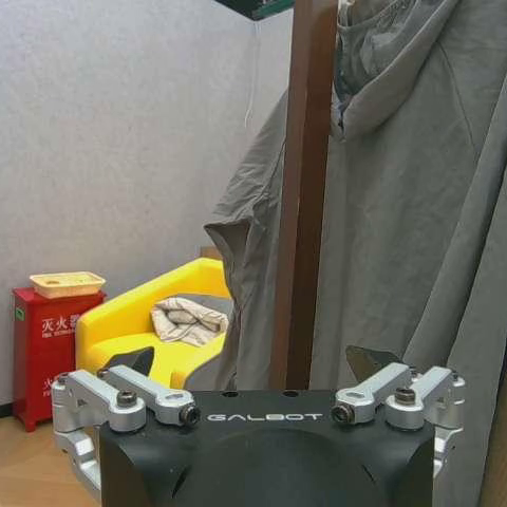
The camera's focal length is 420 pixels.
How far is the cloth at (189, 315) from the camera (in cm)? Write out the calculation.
Real span: about 19.7 cm
Edge pixels: (186, 342), (191, 301)
Apparent span = sqrt((191 - 186)^2 + (342 - 301)^2) = 41 px
Depth = focal length * real span / apparent span = 420 * 19.7 / 41 = 201.8 cm
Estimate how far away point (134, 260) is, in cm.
224.5
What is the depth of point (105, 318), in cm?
184.2
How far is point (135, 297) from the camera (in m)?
1.95
